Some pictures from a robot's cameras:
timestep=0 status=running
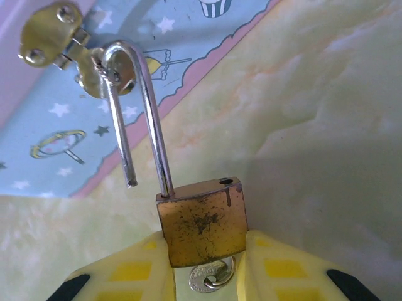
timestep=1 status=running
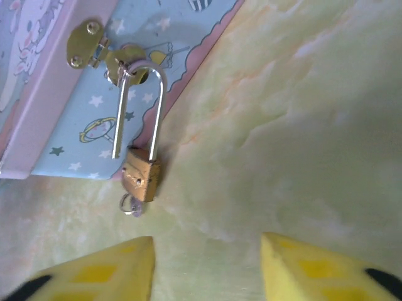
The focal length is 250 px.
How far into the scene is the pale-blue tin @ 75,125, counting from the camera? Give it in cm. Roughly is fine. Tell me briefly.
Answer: Around 13 centimetres.
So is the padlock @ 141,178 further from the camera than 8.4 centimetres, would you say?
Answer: yes
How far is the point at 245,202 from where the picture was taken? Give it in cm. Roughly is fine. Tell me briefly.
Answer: Somewhere near 12 centimetres.
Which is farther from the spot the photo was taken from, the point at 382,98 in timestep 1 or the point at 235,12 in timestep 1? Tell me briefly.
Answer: I think the point at 235,12 in timestep 1.
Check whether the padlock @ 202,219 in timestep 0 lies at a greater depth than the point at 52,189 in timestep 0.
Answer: no
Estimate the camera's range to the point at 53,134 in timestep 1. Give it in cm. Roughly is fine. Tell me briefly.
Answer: That's 13 centimetres.
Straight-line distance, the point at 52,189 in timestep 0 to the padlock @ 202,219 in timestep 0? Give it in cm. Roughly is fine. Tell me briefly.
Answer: Somewhere around 9 centimetres.
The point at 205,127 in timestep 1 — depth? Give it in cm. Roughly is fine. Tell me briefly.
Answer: 14 centimetres or so.
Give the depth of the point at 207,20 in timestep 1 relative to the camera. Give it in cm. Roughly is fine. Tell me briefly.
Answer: Looks like 13 centimetres.
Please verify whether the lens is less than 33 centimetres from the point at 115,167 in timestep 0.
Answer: yes
